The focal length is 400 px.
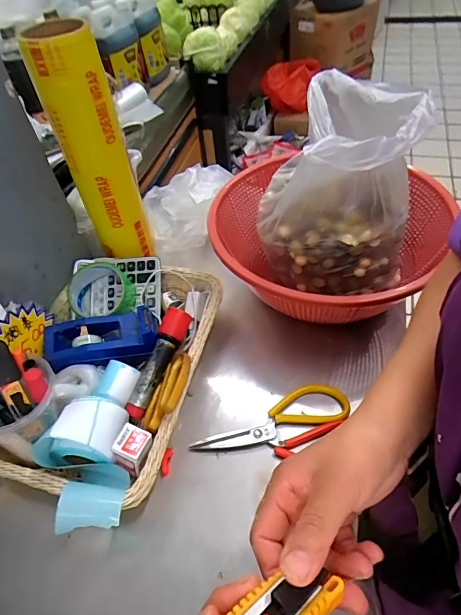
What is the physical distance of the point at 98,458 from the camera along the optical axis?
449 millimetres

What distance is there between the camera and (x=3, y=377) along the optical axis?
434 millimetres

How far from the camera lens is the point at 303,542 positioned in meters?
0.213

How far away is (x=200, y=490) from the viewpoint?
487mm

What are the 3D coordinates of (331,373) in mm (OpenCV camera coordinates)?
(142, 92, 570)

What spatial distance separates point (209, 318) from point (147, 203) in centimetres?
33.4

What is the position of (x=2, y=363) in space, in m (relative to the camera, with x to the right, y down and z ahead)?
(-0.242, 0.059, 0.430)

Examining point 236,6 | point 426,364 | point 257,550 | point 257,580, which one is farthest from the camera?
point 236,6

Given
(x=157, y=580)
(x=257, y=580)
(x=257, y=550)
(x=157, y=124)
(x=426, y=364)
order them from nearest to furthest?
(x=257, y=580), (x=257, y=550), (x=426, y=364), (x=157, y=580), (x=157, y=124)

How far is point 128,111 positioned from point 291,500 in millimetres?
1107

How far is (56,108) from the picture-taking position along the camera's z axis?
19.49 inches

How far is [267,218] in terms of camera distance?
562mm

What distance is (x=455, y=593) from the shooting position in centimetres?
25.8

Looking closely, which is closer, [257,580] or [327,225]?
[257,580]

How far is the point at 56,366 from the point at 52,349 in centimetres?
3.6

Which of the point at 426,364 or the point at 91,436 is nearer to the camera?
the point at 426,364

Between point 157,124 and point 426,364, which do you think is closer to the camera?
point 426,364

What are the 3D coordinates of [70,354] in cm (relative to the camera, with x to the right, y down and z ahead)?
(-21.0, 6.2, 53.3)

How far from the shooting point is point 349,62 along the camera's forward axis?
2.052 metres

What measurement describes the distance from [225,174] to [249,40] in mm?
1265

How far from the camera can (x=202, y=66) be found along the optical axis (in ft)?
4.693

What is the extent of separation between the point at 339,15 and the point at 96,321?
6.844 ft

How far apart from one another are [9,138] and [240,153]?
5.077 ft
